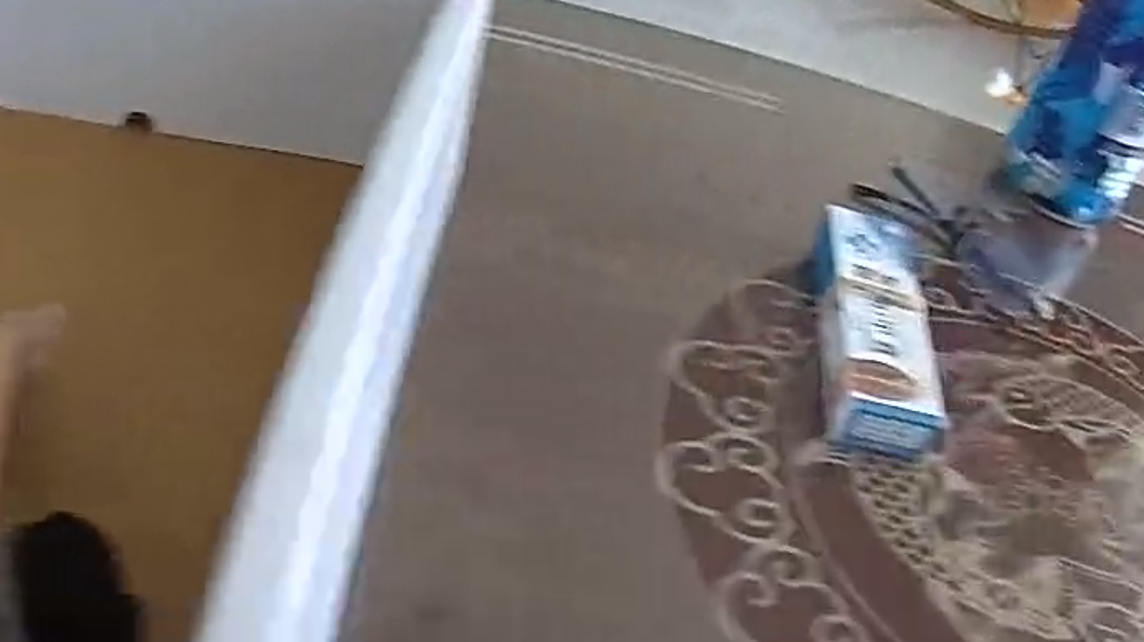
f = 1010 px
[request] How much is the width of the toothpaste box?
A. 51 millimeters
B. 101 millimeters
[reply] A
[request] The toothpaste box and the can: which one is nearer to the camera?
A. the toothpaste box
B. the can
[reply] A
